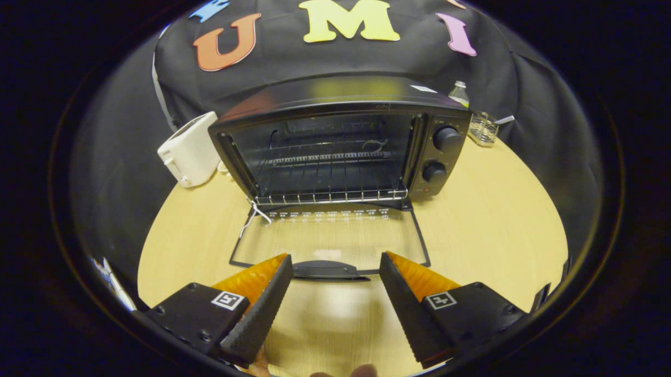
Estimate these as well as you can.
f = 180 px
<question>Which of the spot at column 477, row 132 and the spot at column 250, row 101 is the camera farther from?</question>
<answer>spot at column 477, row 132</answer>
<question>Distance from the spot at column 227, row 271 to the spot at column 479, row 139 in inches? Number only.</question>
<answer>27.3</answer>
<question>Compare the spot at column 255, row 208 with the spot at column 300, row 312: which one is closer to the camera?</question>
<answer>spot at column 300, row 312</answer>
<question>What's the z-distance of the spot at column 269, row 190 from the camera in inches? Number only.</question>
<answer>11.2</answer>
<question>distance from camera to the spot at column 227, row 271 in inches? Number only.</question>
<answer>8.4</answer>
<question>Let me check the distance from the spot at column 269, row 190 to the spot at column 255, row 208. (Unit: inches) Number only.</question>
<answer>1.7</answer>
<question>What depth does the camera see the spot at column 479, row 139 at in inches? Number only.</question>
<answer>14.7</answer>
